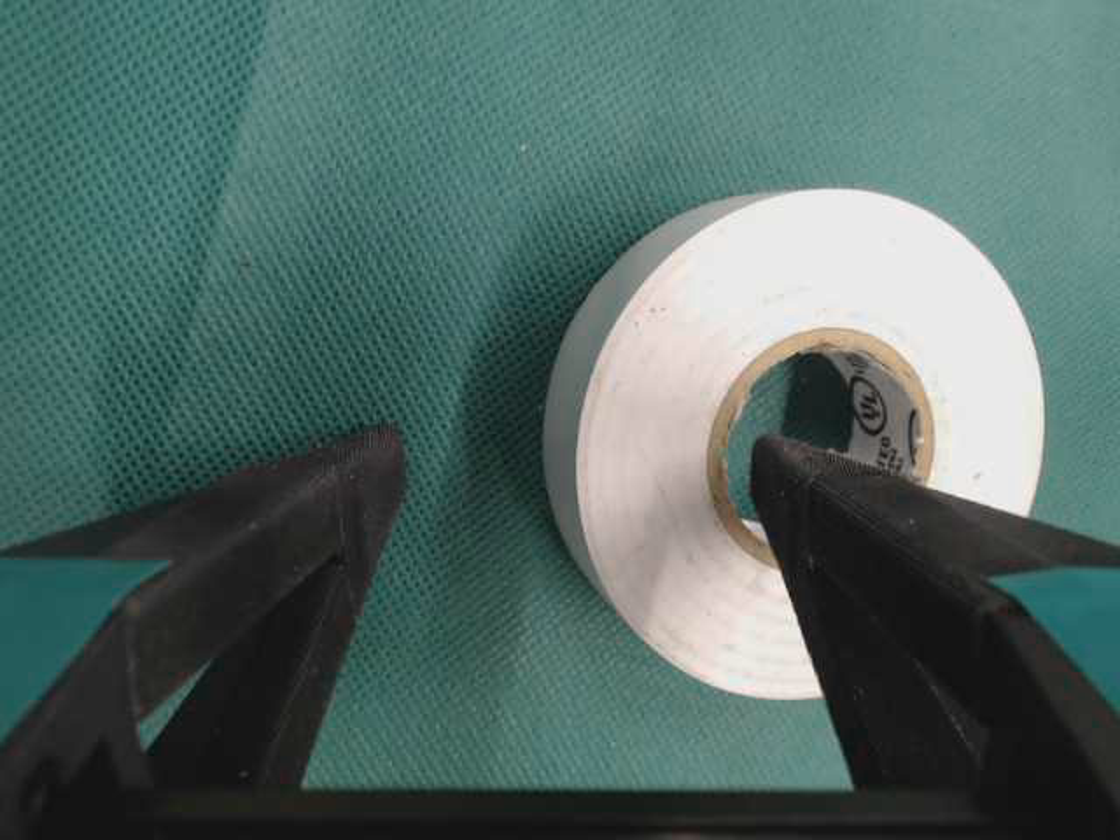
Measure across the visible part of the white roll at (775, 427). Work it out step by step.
True size ≈ 7.3 cm
Endpoints: (595, 586), (977, 249)
Size in pixels = sqrt((977 - 595)^2 + (586 - 249)^2) = 509 px
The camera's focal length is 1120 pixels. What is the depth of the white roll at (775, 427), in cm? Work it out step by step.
Depth = focal length * true size / size in pixels = 1120 * 7.3 / 509 = 16.1 cm
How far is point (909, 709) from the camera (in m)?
0.124
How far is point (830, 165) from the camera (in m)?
0.173
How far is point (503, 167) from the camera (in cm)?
15.8
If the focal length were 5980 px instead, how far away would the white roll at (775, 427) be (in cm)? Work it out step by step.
Depth = focal length * true size / size in pixels = 5980 * 7.3 / 509 = 85.8 cm
